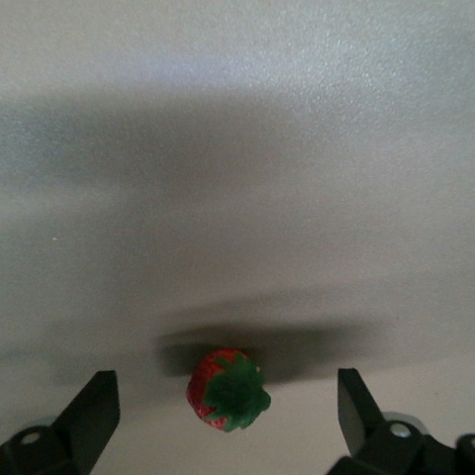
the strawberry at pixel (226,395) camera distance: 14.8 cm
